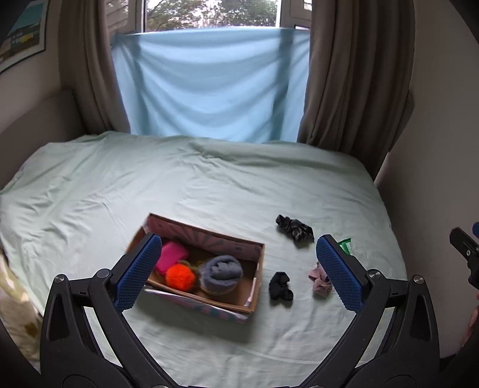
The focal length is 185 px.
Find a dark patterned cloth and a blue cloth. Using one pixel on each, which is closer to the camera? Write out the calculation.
Dark patterned cloth: at (294, 228), depth ~ 54.5 cm
Blue cloth: at (209, 83), depth ~ 87.1 cm
Comparison: 54.5 < 87.1
Closer: dark patterned cloth
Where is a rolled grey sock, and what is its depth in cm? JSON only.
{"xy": [222, 272], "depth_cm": 38.2}
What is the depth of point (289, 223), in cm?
56.4
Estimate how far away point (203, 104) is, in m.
0.948
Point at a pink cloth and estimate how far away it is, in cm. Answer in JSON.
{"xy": [319, 278], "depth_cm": 42.2}
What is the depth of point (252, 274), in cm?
44.6
